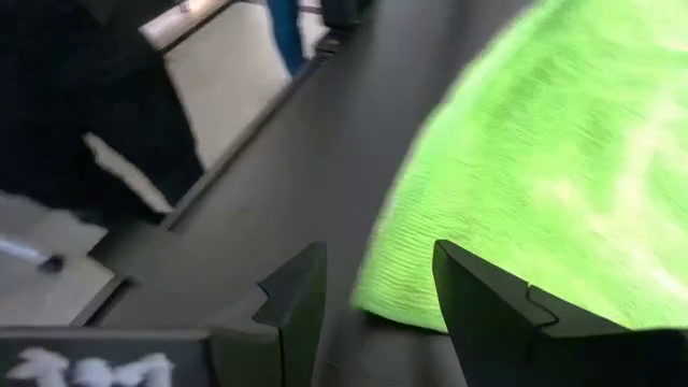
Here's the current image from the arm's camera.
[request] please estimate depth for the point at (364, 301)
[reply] 0.134m.
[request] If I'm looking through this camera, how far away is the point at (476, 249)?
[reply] 0.144m.
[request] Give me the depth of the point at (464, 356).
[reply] 0.083m.
